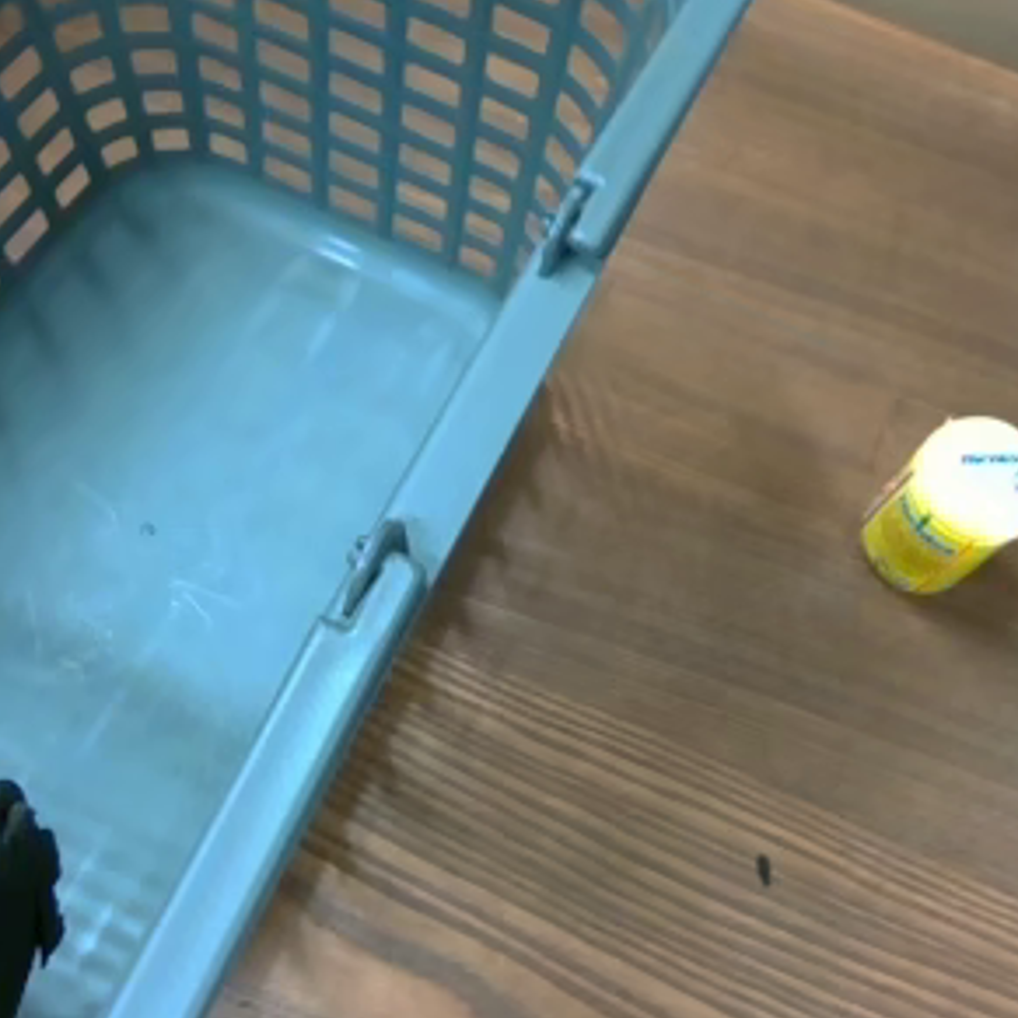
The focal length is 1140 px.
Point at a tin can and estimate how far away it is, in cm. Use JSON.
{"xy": [960, 502], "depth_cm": 48.6}
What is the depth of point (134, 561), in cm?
47.5
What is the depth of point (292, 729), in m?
0.214
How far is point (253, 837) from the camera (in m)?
0.204
